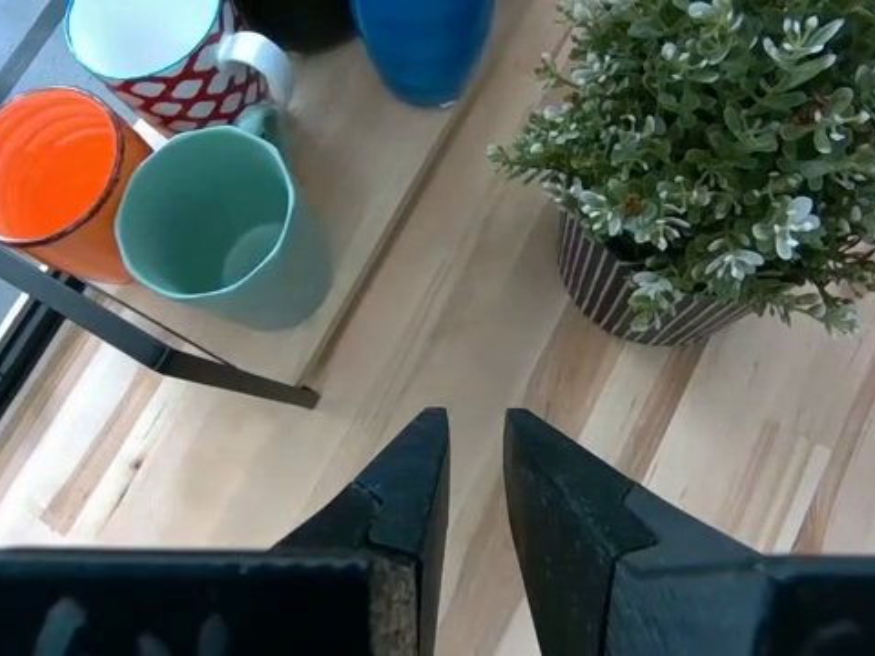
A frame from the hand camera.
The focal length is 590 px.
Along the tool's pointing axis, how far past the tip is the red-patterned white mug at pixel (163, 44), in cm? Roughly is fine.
The red-patterned white mug at pixel (163, 44): 23 cm.
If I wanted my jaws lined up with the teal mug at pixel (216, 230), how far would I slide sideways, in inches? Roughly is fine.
5 in to the left to line up with the teal mug at pixel (216, 230).
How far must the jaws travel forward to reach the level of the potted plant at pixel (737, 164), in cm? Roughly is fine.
11 cm more.
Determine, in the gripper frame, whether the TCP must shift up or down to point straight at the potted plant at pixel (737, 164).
For pointing at the potted plant at pixel (737, 164), the required vertical shift in gripper coordinates is up.
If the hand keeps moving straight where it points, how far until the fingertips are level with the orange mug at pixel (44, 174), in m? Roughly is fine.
About 0.22 m.
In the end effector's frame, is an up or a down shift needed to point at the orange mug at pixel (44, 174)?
In the gripper's frame, pointing straight at the orange mug at pixel (44, 174) requires the gripper to move up.
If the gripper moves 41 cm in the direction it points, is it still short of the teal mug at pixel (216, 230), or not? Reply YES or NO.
NO.
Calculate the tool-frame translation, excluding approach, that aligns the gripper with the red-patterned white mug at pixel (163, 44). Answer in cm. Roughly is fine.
The sideways and vertical offset from the gripper's axis to the red-patterned white mug at pixel (163, 44) is 14 cm to the left and 9 cm up.
